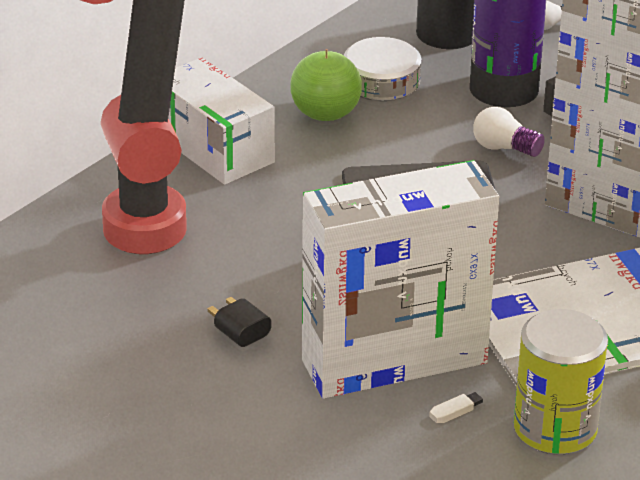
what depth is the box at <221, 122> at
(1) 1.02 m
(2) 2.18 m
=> (2) 2.18 m
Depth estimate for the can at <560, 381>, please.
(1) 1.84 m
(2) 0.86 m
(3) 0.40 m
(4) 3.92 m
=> (1) 1.84 m
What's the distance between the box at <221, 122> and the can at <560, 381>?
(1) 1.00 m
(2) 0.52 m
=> (2) 0.52 m
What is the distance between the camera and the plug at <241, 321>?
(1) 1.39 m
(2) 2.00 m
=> (2) 2.00 m
